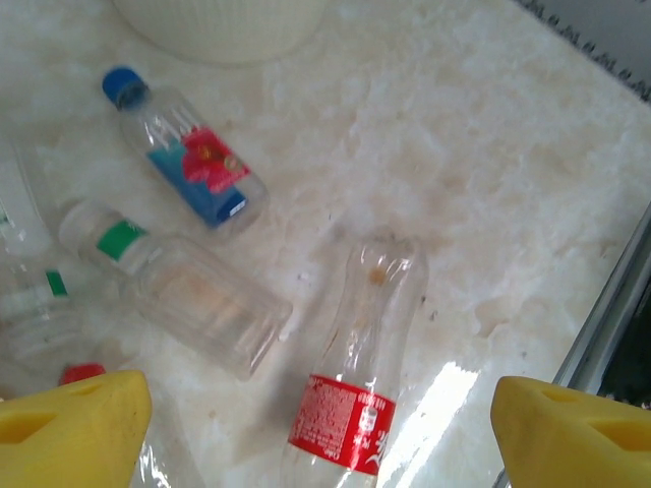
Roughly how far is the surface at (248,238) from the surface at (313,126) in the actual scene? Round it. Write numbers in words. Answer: five inches
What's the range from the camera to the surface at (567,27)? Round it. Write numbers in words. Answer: twenty-one inches
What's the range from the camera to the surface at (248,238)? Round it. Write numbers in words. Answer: thirteen inches
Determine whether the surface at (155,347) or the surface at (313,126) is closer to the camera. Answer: the surface at (155,347)
